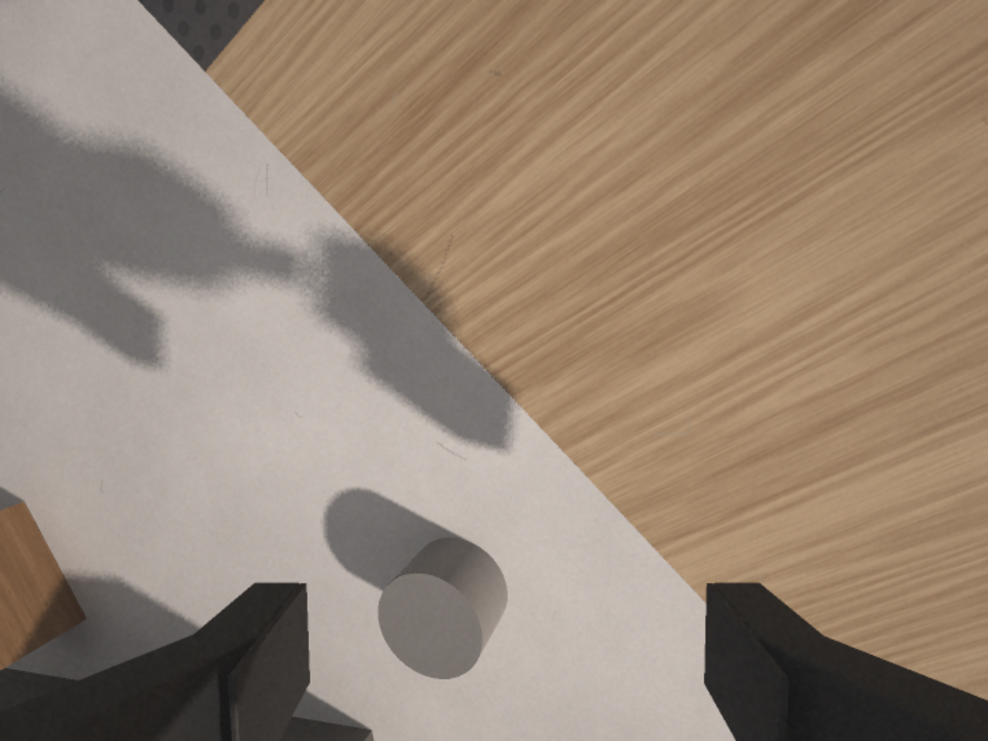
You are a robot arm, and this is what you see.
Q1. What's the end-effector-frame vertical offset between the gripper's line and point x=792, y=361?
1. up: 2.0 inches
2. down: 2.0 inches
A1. 1. up: 2.0 inches

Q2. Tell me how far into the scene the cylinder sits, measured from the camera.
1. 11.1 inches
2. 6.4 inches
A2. 2. 6.4 inches

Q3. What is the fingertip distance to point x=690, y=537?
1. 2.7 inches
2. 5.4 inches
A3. 1. 2.7 inches

